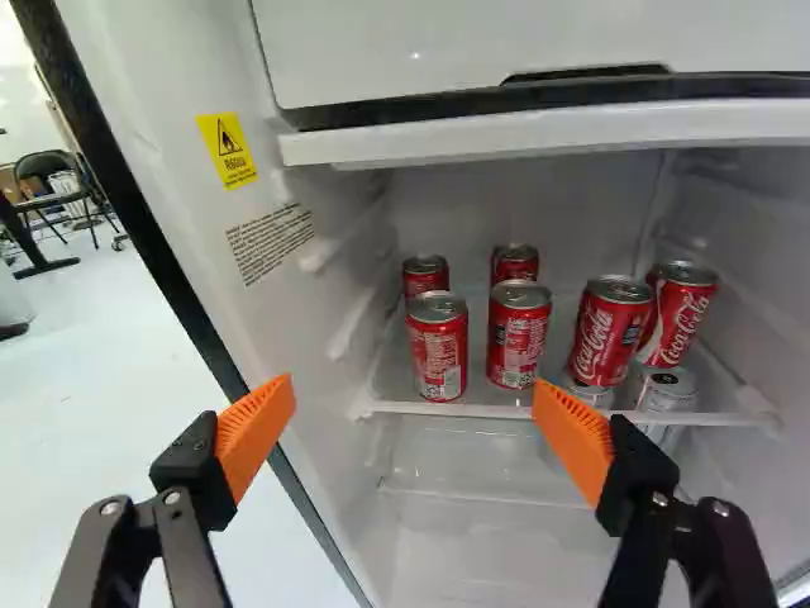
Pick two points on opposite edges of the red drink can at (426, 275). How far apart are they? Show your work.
True size ≈ 5.3 cm
Edge pixels: (403, 278), (448, 274)
Size in the image = √((448 - 403)² + (278 - 274)²) = 45 px
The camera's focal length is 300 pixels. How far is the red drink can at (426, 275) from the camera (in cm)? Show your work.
Distance = focal length · true size / size in the image = 300 · 5.3 / 45 = 35.3 cm
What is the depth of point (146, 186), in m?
0.12
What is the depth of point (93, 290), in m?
1.57
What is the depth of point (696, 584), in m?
0.09
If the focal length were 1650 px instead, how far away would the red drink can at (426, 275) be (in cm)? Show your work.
Distance = focal length · true size / size in the image = 1650 · 5.3 / 45 = 194.3 cm
